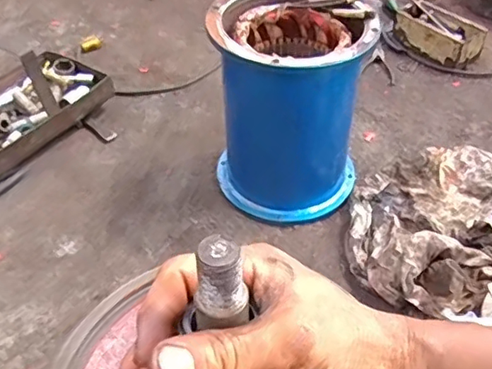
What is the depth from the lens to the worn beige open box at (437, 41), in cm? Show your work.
Opposite edges: (395, 14), (481, 53)
Physical size across the view ≈ 23.0 cm
Apparent size = sqrt((481 - 395)^2 + (53 - 14)^2) = 94 px
Focal length ≈ 550 px
Depth = focal length * physical size / apparent size = 550 * 23.0 / 94 = 134.6 cm
